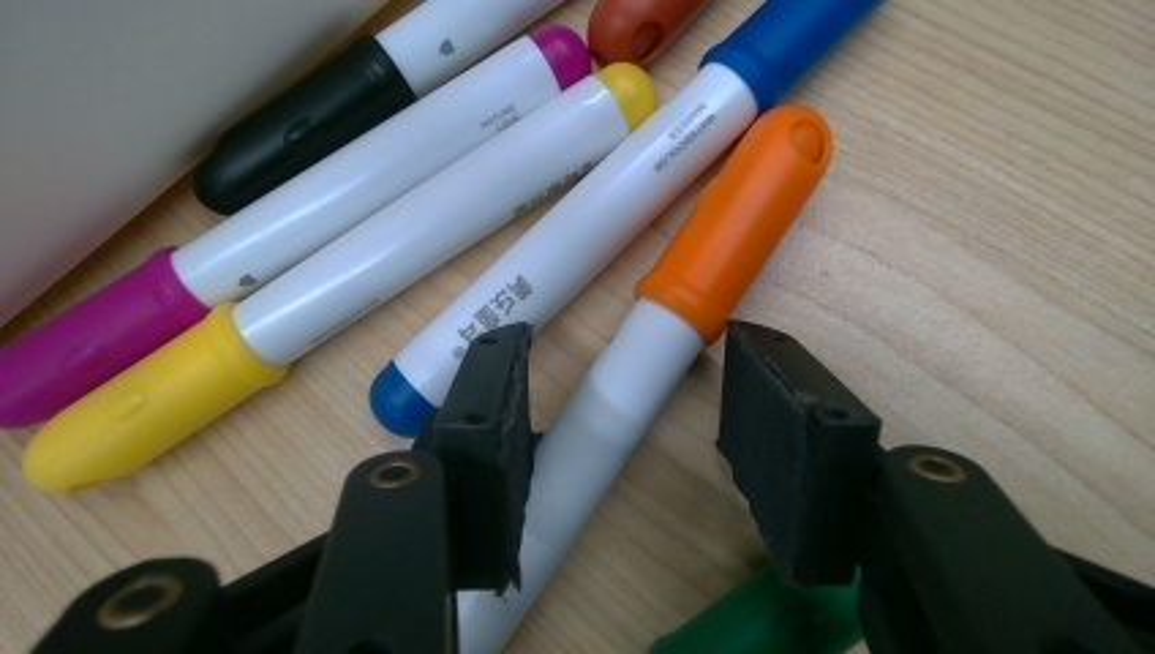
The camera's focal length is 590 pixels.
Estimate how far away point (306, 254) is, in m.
0.111
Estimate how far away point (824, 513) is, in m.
0.069
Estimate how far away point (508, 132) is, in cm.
11.2
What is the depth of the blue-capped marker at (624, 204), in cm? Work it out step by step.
Actual size ≈ 1.4 cm
Opposite edges: (593, 172), (644, 225)
Size in the image = √((644 − 593)² + (225 − 172)²) = 74 px
Distance = focal length × actual size ÷ size in the image = 590 × 1.4 ÷ 74 = 11.2 cm
